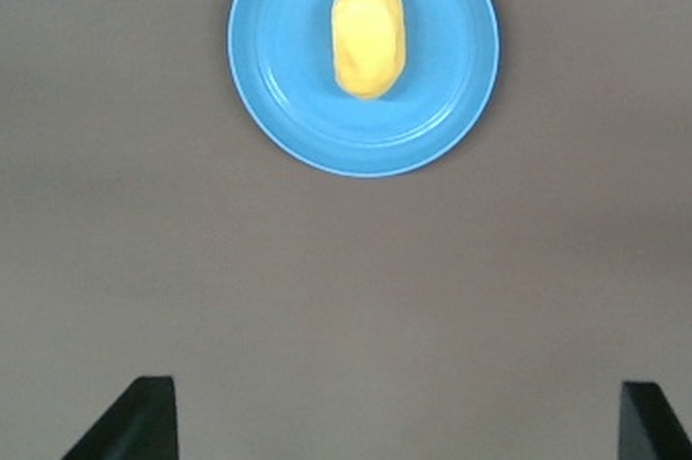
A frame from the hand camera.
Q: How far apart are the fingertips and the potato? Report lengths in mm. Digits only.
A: 375
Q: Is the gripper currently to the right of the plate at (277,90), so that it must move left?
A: yes
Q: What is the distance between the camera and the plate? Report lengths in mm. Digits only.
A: 573
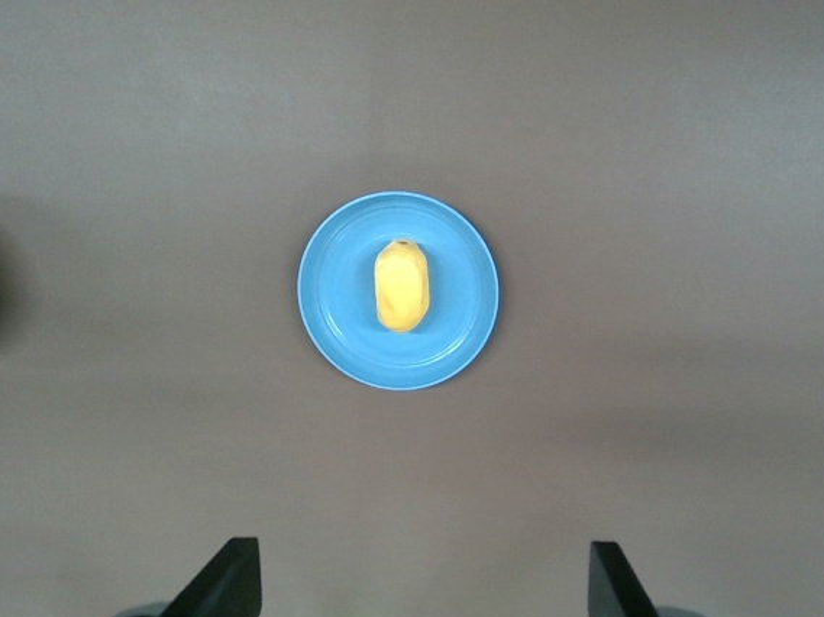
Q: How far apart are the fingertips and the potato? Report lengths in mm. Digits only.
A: 375
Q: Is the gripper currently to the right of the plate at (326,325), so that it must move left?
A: yes
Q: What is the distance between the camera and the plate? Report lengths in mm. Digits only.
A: 570
